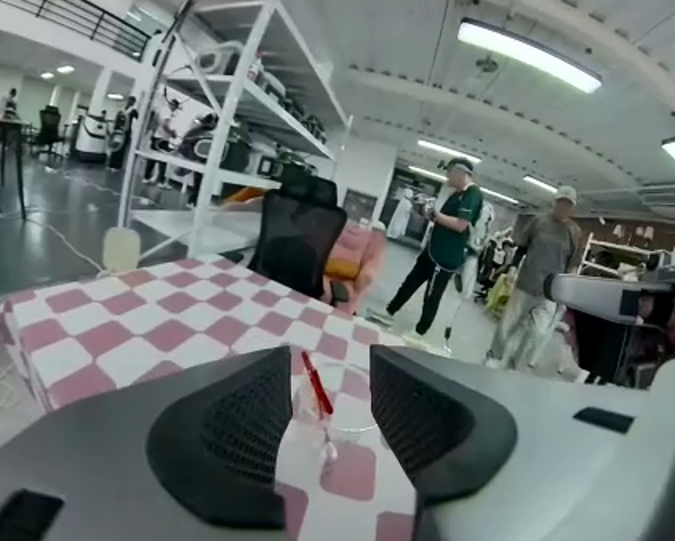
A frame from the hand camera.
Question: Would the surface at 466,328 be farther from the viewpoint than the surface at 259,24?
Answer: yes

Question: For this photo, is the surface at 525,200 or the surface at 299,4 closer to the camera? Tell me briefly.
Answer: The surface at 299,4 is in front.

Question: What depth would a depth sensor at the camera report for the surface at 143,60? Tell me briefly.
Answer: 3.52 meters from the camera.

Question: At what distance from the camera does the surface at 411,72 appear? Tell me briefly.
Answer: Roughly 2.31 meters.

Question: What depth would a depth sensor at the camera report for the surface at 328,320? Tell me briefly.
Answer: Its depth is about 0.64 meters.

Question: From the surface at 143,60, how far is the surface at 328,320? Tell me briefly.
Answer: My estimate is 7.59 meters.

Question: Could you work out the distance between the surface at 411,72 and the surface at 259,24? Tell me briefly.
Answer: ~2.50 meters

